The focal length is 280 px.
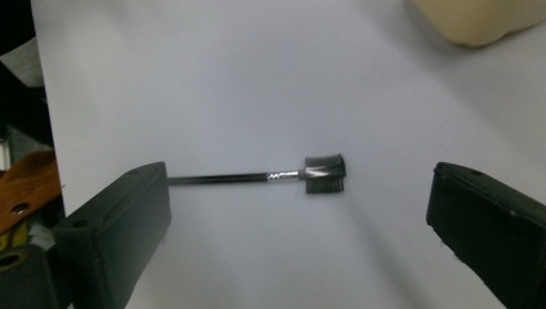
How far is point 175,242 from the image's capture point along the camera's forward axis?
0.19 meters

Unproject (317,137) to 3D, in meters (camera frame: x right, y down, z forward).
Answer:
(0.030, -0.011, 0.189)

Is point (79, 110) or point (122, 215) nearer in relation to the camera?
point (122, 215)

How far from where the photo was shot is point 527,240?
0.06 meters

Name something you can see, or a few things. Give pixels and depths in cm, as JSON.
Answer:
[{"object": "black brow brush", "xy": [271, 175], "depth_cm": 18.5}]

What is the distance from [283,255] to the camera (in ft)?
0.55

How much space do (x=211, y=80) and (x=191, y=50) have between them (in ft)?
0.14

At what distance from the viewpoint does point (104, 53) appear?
274 mm

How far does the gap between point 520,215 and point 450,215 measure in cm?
2.2

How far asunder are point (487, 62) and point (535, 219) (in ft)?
0.53

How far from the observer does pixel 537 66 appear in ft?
0.56

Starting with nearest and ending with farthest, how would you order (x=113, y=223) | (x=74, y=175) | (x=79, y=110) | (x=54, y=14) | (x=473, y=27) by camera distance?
(x=113, y=223) → (x=473, y=27) → (x=74, y=175) → (x=79, y=110) → (x=54, y=14)

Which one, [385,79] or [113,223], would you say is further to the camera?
[385,79]

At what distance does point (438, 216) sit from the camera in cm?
8.9

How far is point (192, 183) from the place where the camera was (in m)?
0.20

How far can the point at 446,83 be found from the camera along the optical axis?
18.1cm

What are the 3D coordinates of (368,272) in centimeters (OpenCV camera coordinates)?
(5.3, 6.5, 15.3)

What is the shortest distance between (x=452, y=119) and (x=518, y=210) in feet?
0.41
